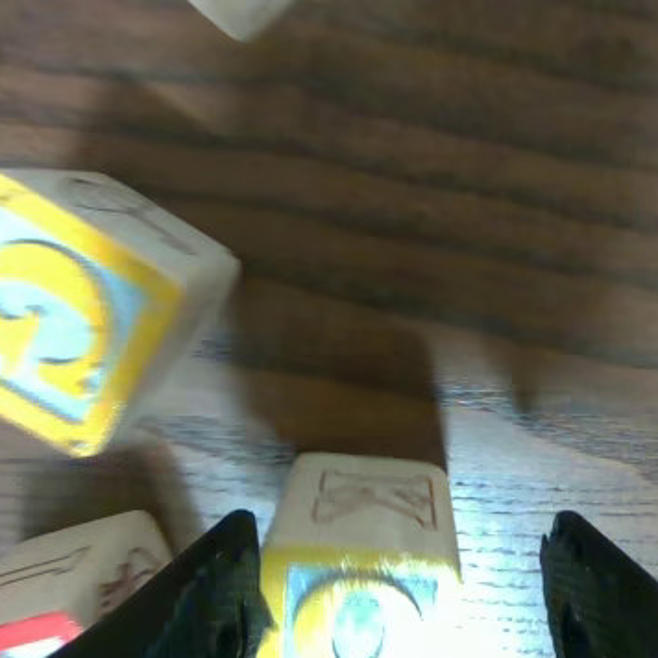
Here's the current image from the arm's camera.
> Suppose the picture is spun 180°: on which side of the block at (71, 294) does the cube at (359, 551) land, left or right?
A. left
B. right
A
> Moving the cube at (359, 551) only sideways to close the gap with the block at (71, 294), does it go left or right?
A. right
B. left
B
